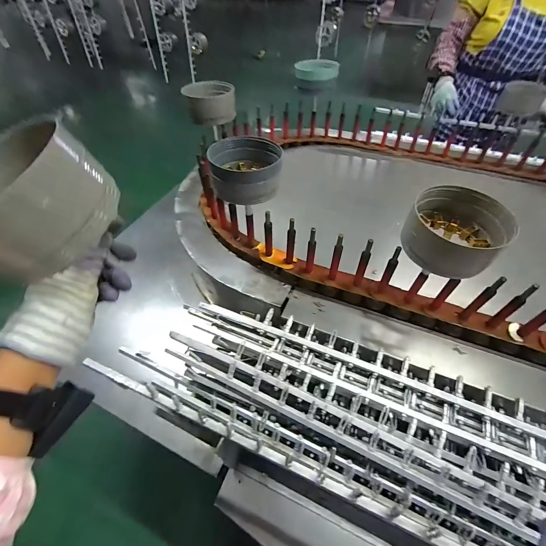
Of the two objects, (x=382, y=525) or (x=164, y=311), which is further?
(x=164, y=311)

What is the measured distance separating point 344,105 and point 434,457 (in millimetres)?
1029

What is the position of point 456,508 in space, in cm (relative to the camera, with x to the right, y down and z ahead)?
(29.4, 37.6, 46.9)

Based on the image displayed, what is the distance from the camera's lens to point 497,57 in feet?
3.64

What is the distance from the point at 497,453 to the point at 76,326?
2.180ft

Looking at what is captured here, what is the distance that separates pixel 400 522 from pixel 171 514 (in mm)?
1037

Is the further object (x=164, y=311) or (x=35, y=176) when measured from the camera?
(x=164, y=311)

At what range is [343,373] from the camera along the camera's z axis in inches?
22.18

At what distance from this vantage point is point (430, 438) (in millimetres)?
501

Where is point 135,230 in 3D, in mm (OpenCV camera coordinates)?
(-522, -161, 1115)

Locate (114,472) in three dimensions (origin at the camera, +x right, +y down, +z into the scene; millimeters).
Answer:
(-563, 709, 1041)

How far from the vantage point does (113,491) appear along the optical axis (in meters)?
1.02

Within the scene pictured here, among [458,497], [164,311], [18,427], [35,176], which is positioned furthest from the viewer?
[164,311]

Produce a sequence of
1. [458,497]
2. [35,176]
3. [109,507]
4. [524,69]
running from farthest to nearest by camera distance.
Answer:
[524,69], [109,507], [458,497], [35,176]

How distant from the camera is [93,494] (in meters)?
0.99

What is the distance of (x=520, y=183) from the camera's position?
2.933 feet

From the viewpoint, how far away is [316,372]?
537 millimetres

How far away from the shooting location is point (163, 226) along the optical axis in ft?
3.85

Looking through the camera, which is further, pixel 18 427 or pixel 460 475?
pixel 460 475

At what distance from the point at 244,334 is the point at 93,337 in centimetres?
45.2

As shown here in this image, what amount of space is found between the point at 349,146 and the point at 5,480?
3.860ft

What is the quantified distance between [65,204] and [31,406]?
18.3 cm

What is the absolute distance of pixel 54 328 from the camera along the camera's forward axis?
27.0 cm
